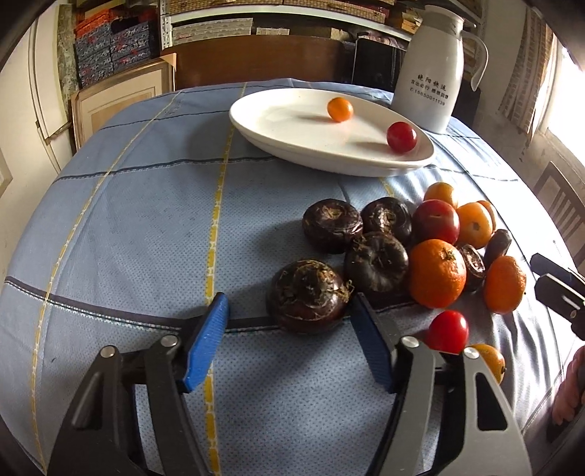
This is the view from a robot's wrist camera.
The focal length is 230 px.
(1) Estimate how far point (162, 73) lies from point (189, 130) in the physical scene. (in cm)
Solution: roughly 87.3 centimetres
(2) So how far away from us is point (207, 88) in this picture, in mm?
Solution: It's 416 millimetres away.
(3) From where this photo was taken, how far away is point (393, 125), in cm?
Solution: Point (393, 125) sits about 22.8 centimetres away.
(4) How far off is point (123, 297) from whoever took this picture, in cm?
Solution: About 11.6 centimetres.
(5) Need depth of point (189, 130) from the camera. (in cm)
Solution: Estimated at 26.3 centimetres.
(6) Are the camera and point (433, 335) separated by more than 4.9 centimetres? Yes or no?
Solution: yes
